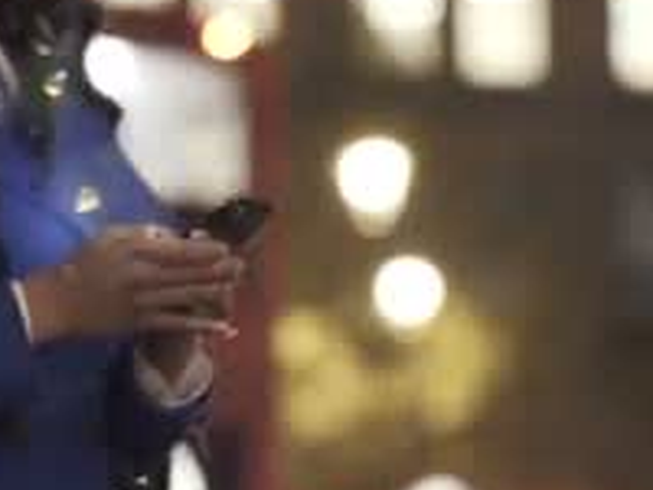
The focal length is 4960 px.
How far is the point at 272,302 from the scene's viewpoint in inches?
986

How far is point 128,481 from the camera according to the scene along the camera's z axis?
4.55 meters

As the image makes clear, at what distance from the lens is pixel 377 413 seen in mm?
72115

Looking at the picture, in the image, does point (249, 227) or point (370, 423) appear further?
point (370, 423)

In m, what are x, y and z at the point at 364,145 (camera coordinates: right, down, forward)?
(0.60, -1.60, 79.51)

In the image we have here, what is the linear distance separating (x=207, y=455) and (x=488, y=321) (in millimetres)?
70487

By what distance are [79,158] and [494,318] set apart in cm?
7292

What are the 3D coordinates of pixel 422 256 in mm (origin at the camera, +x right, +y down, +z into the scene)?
(1521, 180, 78358)

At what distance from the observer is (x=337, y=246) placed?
245ft

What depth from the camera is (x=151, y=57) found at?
2381cm

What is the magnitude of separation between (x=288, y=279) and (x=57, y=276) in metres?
68.3

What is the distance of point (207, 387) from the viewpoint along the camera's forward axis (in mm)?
4410

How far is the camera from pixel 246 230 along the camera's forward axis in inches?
171

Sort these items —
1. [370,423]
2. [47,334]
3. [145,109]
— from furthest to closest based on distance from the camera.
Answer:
1. [370,423]
2. [145,109]
3. [47,334]

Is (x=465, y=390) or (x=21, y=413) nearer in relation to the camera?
(x=21, y=413)

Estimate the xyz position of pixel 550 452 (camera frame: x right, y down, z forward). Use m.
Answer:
(3.56, 3.30, 78.99)

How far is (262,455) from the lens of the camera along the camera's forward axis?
24.1 metres

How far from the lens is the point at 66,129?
4472mm

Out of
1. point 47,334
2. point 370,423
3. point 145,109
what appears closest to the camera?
point 47,334

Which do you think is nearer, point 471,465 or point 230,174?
point 230,174

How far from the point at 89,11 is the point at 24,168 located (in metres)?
0.37

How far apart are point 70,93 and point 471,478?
7195 cm

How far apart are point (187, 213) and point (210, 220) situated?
0.82 feet
